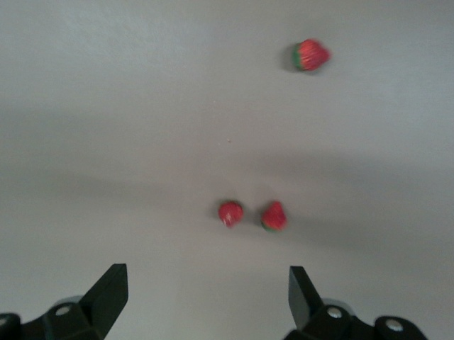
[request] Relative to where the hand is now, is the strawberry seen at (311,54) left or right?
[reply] Right!
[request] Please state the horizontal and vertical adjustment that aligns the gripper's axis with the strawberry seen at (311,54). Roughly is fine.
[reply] Move the gripper 10 cm to the right and 17 cm up.
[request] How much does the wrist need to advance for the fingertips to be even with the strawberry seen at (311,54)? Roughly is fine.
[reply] It's 15 cm.
